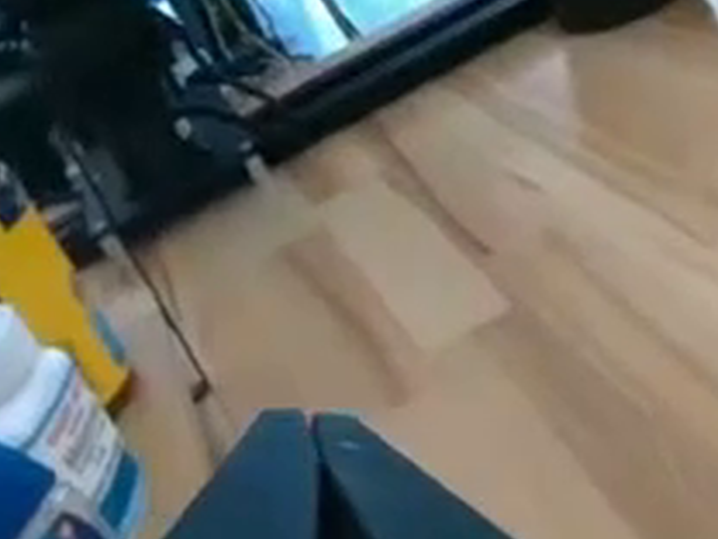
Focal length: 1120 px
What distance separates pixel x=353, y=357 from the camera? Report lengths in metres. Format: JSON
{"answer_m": 0.491}
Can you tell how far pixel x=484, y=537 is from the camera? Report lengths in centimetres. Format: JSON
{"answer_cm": 8.0}
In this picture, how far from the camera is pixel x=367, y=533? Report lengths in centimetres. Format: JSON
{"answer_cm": 8.1}
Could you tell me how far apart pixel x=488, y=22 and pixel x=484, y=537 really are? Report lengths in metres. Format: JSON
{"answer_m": 0.707}
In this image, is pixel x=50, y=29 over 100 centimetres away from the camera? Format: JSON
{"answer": false}
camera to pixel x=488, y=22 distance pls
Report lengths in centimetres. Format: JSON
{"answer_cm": 75.9}
